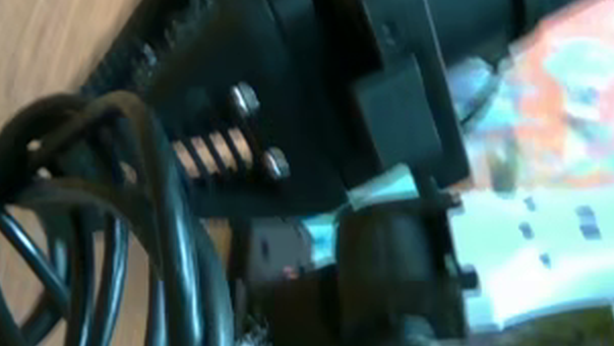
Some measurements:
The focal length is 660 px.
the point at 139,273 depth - 16.3in
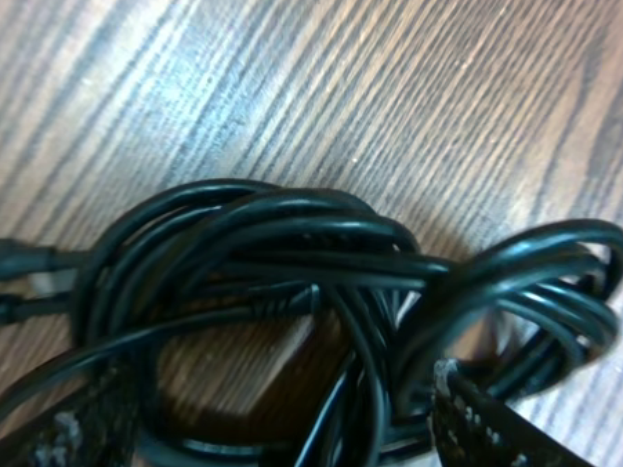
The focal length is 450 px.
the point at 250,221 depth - 4.4in
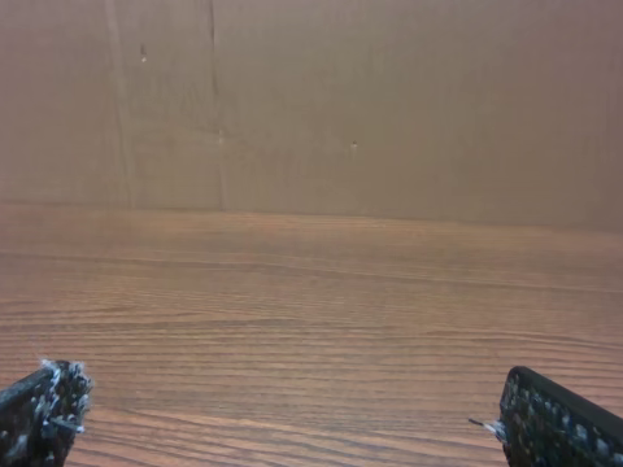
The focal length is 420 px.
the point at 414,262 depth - 20.3in
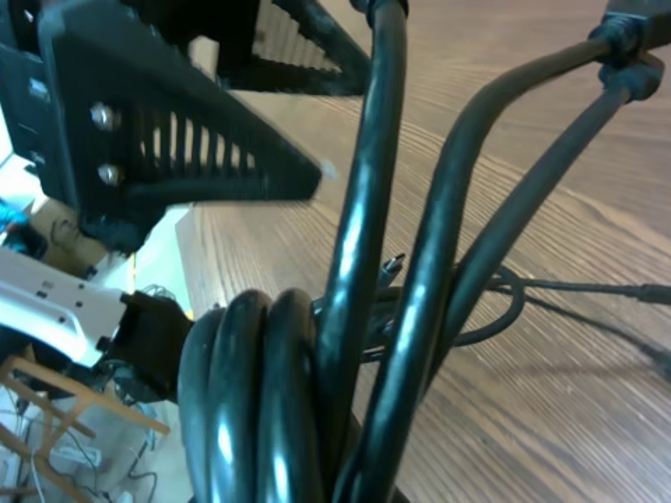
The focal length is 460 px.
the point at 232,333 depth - 3.2in
